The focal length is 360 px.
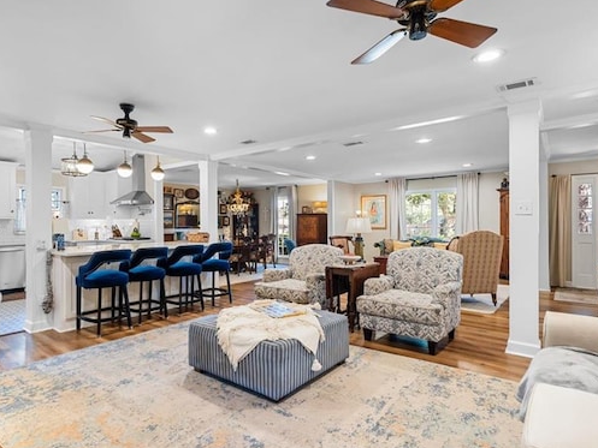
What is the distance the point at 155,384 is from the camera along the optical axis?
277cm

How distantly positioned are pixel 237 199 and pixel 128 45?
7347 mm

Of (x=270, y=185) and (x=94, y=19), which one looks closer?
(x=94, y=19)

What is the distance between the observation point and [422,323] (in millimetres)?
3465

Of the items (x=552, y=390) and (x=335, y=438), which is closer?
(x=552, y=390)

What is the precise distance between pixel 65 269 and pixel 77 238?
3433mm

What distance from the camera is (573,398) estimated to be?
1.43 m

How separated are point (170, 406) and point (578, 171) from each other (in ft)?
26.5

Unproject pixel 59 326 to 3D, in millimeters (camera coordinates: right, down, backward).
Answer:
(-2857, 1219, -4199)

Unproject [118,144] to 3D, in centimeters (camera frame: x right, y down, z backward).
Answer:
(-255, -112, -503)

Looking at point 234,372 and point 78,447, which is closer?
point 78,447

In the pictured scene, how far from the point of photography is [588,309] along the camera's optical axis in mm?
5379

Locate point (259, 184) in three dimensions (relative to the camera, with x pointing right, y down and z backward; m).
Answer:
(-1.25, -1.23, -11.25)

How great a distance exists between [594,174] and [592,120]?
11.8 feet

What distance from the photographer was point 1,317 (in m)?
4.72

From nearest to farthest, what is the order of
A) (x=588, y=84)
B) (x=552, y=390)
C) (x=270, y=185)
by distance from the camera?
(x=552, y=390)
(x=588, y=84)
(x=270, y=185)

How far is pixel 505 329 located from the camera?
4351mm

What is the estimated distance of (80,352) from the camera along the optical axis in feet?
11.4

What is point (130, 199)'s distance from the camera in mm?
6668

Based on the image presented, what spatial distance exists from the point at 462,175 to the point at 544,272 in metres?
3.08

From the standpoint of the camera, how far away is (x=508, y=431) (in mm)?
2199

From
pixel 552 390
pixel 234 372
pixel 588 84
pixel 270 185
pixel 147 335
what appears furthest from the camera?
pixel 270 185

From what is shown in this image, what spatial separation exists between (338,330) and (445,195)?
729 cm
